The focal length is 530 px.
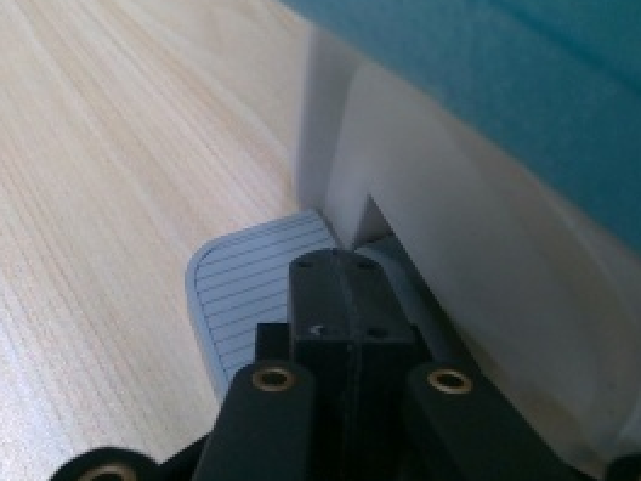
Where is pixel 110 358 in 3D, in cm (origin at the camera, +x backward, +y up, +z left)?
(-11.3, -2.6, 4.7)

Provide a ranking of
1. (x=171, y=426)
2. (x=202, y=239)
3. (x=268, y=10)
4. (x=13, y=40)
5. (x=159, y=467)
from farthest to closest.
(x=268, y=10), (x=13, y=40), (x=202, y=239), (x=171, y=426), (x=159, y=467)

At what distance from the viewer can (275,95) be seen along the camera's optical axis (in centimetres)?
17.0

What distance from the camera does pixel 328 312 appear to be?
0.265 ft

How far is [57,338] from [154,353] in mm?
22

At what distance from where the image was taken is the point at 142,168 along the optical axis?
0.475 ft

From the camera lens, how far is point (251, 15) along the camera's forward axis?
0.633 feet

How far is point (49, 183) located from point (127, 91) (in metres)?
0.042

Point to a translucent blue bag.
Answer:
(549, 74)

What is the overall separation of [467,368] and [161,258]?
0.274 feet

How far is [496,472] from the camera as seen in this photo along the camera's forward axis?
5.4cm

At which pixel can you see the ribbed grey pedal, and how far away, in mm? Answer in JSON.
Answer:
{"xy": [241, 292], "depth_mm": 115}

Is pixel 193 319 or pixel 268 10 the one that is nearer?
pixel 193 319

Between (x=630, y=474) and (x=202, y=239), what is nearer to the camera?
(x=630, y=474)

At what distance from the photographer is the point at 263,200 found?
145 mm

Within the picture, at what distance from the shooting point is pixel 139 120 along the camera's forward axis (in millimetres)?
155

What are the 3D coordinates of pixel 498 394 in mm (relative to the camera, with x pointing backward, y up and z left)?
(-67, -19, -22)

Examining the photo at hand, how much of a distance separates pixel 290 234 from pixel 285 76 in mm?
80

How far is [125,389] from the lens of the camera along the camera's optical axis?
0.110m
